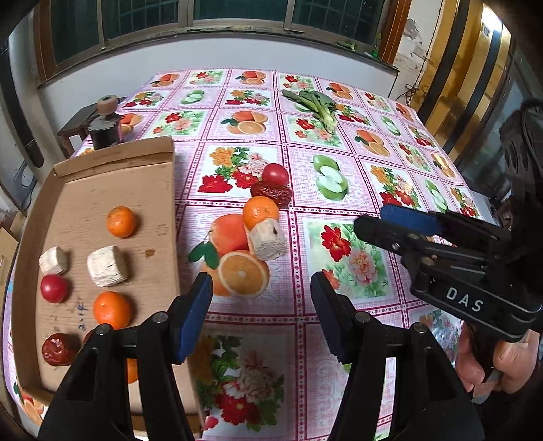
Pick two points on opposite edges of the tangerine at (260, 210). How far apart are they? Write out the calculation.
Physical size ≈ 3.4 cm
Edge pixels: (242, 217), (276, 204)
Apparent size = √((276 − 242)² + (217 − 204)²) = 36 px
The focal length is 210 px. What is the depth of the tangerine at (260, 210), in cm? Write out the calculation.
Distance = focal length × physical size ÷ apparent size = 210 × 3.4 ÷ 36 = 19.8 cm
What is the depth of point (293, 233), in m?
0.219
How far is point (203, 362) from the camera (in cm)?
13.8
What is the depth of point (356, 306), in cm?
17.8
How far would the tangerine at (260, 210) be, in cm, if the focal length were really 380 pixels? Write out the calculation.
Distance = focal length × physical size ÷ apparent size = 380 × 3.4 ÷ 36 = 35.9 cm
